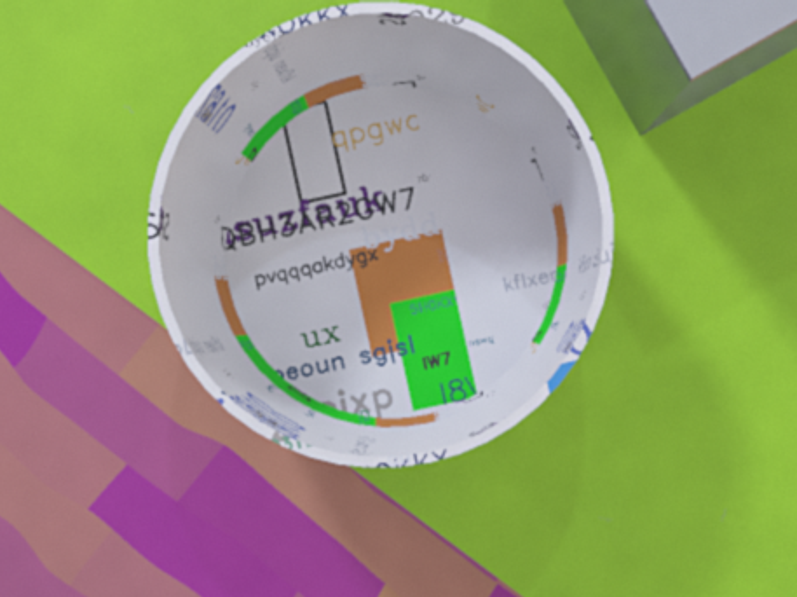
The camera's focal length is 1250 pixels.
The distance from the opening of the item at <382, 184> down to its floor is 0.055 m.
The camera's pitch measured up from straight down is 3 deg.
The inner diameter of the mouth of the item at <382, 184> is 0.100 m.
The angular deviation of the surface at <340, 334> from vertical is 90 deg.
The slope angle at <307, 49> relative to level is 87 deg.
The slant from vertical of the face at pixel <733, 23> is 90 deg.
